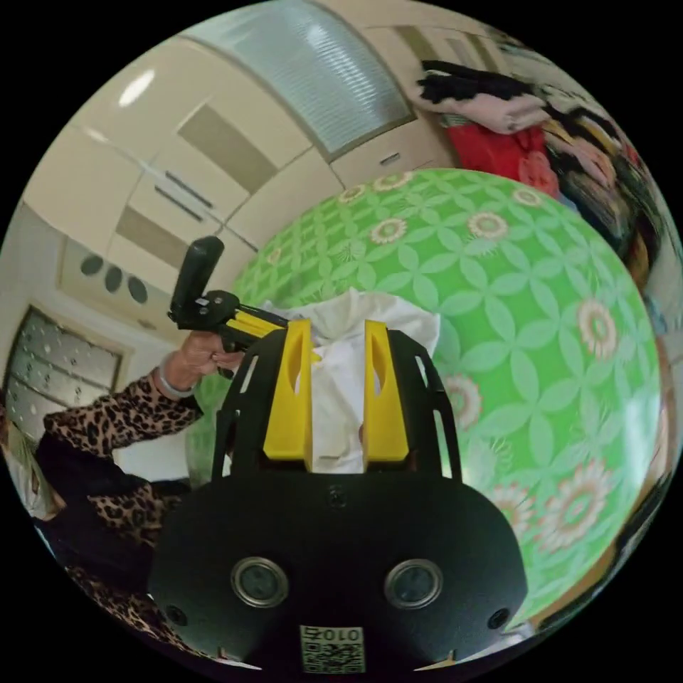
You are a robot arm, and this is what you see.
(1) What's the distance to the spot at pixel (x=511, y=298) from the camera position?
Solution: approx. 21.3 cm
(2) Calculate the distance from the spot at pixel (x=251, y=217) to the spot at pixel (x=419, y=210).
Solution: approx. 73.8 cm
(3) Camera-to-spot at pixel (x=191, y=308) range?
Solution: approx. 20.1 cm
